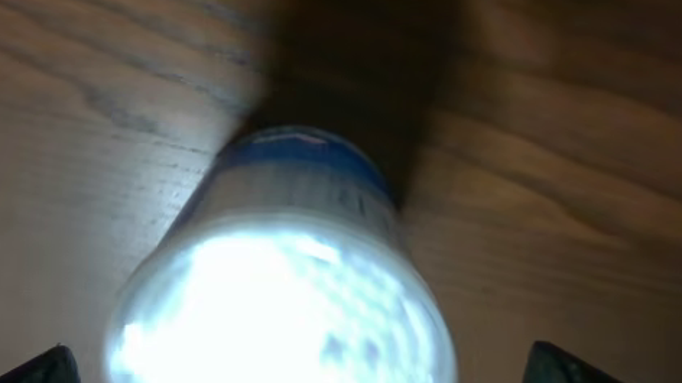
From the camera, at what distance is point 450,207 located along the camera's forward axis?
18.1 cm

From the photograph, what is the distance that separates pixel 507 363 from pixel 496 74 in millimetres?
127

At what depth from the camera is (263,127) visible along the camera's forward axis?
16.6 cm

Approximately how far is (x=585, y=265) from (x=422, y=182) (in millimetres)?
75

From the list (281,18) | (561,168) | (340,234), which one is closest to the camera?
(340,234)

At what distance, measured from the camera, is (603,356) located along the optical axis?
8.30 inches

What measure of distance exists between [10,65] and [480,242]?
183 millimetres

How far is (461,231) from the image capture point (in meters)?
0.185

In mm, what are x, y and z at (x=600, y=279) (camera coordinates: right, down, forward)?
(102, 35, 195)

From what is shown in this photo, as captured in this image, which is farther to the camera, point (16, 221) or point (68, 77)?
point (16, 221)

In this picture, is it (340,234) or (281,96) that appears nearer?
(340,234)

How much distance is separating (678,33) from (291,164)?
0.130 m

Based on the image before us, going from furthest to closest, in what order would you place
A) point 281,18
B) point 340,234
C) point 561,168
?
point 561,168
point 281,18
point 340,234

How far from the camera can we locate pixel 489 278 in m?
0.194

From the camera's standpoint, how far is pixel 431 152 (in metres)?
0.172

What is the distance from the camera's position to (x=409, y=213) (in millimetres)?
181

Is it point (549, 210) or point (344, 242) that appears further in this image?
point (549, 210)

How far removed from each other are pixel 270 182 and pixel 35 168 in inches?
4.46

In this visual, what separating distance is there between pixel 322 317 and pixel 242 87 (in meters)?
0.092

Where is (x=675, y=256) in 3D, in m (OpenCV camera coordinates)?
(0.128, 0.025, 0.192)

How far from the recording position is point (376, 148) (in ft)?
0.561

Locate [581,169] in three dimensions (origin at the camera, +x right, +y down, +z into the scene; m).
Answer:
(0.085, -0.007, 0.177)

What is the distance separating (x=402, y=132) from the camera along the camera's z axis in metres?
0.169
